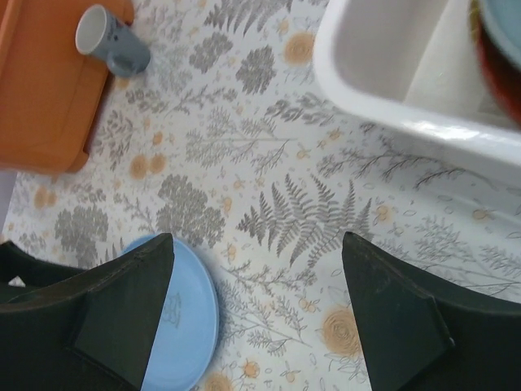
Query: Give a pixel on the orange plastic tub, and its distance along the optical axis in centimeters. It may not be in the frame, in which case answer "unknown".
Result: column 41, row 90, 44.9 cm
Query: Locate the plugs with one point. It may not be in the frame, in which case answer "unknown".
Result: unknown
Query: Give a pixel on a white rectangular plastic bin, and its distance along the optical axis in centimeters. It may not be in the frame, in which case answer "unknown".
Result: column 366, row 57, 20.1 cm
